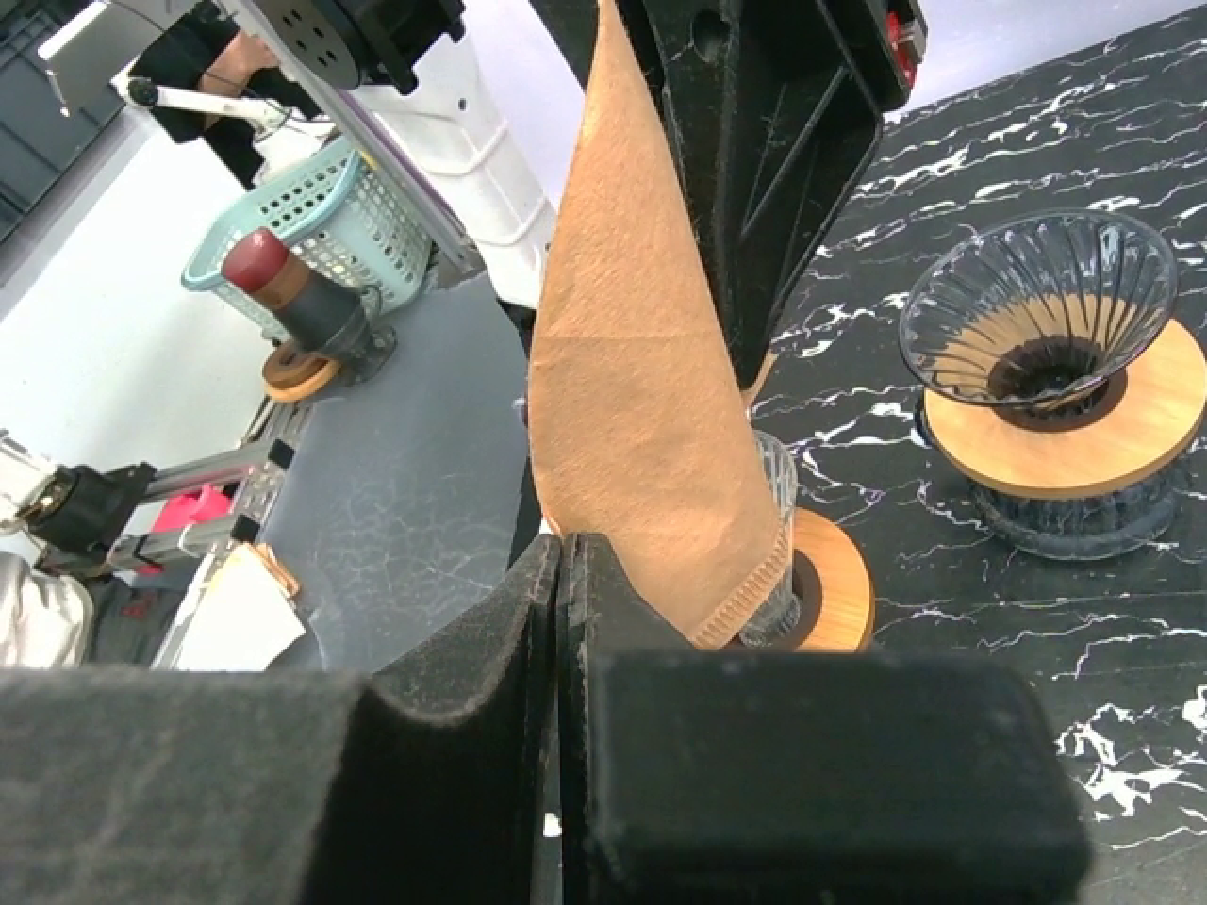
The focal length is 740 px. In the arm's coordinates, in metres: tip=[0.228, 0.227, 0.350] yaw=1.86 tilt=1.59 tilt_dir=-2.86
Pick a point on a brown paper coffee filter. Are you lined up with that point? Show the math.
Brown paper coffee filter: at (644, 442)
Spot straight below the gripper: (564, 542)
Error right in the image ≈ 0.022 m
Error up in the image ≈ 0.011 m
Image right, in the arm's axes = (cos(yaw), sin(yaw)) = (cos(1.86), sin(1.86)) = (-0.285, 0.958)
Image up, in the arm's axes = (-sin(yaw), cos(yaw)) = (-0.958, -0.285)
Move = error right * image right + error up * image up = 0.022 * (-0.285, 0.958) + 0.011 * (-0.958, -0.285) = (-0.017, 0.018) m
New position = tip + move = (0.228, 0.227) + (-0.017, 0.018) = (0.211, 0.245) m
Length of the move = sqrt((-0.017)^2 + 0.018^2) = 0.025 m
Lined up (within 0.02 m)? 0.025 >= 0.02, so no
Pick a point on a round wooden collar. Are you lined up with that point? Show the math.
Round wooden collar: at (1091, 460)
Spot straight below the gripper: (564, 542)
Error right in the image ≈ 0.148 m
Error up in the image ≈ 0.128 m
Image right, in the arm's axes = (cos(yaw), sin(yaw)) = (cos(1.86), sin(1.86)) = (-0.285, 0.958)
Image up, in the arm's axes = (-sin(yaw), cos(yaw)) = (-0.958, -0.285)
Move = error right * image right + error up * image up = 0.148 * (-0.285, 0.958) + 0.128 * (-0.958, -0.285) = (-0.165, 0.105) m
New position = tip + move = (0.228, 0.227) + (-0.165, 0.105) = (0.063, 0.332) m
Length of the move = sqrt((-0.165)^2 + 0.105^2) = 0.196 m
Lined up (within 0.02 m)? 0.196 >= 0.02, so no
